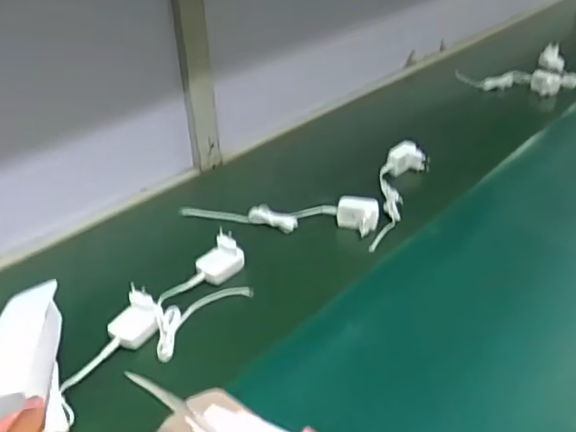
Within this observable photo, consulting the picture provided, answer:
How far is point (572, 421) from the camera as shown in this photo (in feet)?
1.761

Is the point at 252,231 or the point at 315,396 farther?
the point at 252,231

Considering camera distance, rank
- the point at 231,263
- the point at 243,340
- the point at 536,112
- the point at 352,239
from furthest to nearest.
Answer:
the point at 536,112
the point at 352,239
the point at 231,263
the point at 243,340

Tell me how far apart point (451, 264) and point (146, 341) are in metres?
0.404

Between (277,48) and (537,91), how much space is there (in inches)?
33.91

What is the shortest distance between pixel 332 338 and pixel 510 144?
865mm

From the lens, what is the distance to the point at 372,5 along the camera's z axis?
1732 millimetres

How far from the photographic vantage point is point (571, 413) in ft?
1.781

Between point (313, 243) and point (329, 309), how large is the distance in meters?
0.162

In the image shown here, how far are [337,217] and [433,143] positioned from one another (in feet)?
2.284

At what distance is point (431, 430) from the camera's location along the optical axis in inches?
22.16

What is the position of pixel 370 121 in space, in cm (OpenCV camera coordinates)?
(23.0, -26.3, 157.8)

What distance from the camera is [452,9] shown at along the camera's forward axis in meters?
1.616

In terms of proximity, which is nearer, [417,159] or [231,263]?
[231,263]

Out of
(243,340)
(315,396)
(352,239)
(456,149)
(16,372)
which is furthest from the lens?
(456,149)

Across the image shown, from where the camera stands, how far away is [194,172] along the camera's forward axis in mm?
1049

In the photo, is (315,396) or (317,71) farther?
(317,71)

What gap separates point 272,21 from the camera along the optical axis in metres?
1.858

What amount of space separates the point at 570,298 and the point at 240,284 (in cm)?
41.0

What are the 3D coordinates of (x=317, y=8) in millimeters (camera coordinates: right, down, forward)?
(94, -664, 1810)

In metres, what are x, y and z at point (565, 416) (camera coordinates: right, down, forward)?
(0.266, 0.192, 0.542)

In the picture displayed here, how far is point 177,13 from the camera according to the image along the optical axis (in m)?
0.908

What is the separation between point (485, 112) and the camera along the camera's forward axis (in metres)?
1.379
